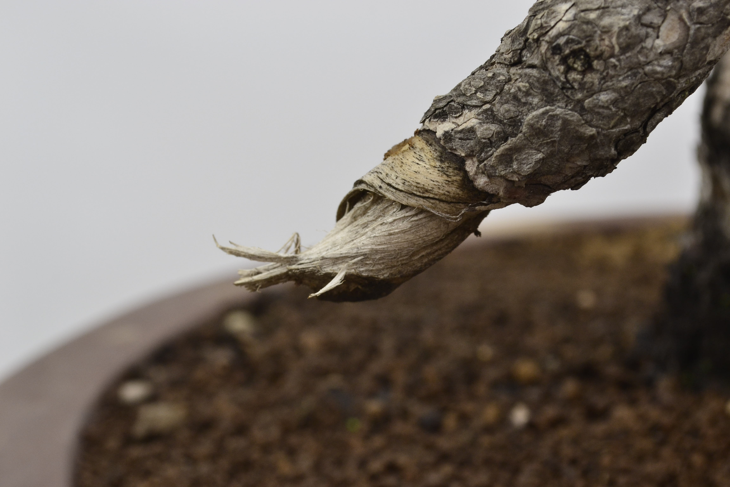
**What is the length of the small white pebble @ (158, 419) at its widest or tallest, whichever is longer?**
Roughly 1 cm

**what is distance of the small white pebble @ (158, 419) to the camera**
Roughly 16 cm

